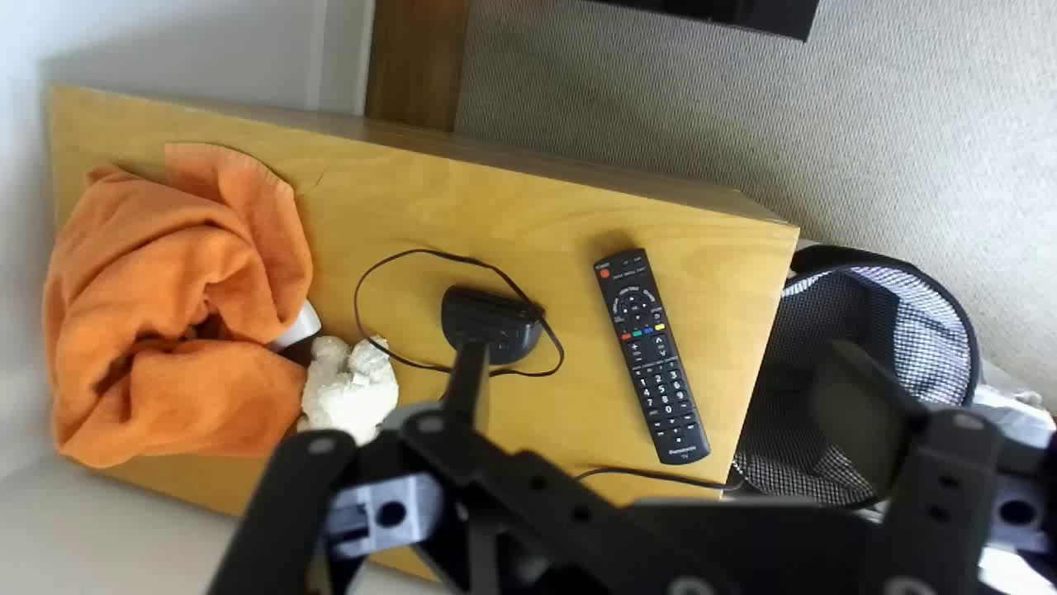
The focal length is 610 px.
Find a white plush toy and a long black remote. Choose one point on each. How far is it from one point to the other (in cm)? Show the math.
White plush toy: pixel (350, 395), depth ≈ 59.2 cm
Long black remote: pixel (622, 269), depth ≈ 54.6 cm
Difference across the image ≈ 28.5 cm
Depth difference = 59.2 − 54.6 = 4.6 cm
Total distance = √(difference across the image² + depth difference²) = √(28.5² + 4.6²) = 28.9 cm
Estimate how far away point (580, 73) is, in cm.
125.7
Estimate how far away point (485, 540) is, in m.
0.10
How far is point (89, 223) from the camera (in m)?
0.57
